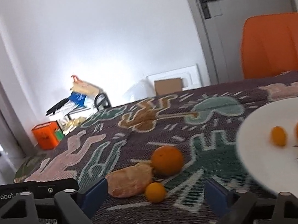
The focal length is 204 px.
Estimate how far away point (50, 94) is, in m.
2.192
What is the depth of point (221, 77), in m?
1.618
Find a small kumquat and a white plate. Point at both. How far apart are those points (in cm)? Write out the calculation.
Small kumquat: pixel (155, 192), depth ≈ 22.9 cm
White plate: pixel (257, 120), depth ≈ 25.4 cm
Gap in the image plane ≈ 16.4 cm
Depth gap = 25.4 − 22.9 = 2.5 cm
Straight-line distance = √(gap in the image plane² + depth gap²) = √(16.4² + 2.5²) = 16.6 cm
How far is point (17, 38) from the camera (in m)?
1.867
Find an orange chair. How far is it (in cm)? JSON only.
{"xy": [296, 44], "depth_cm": 57.5}
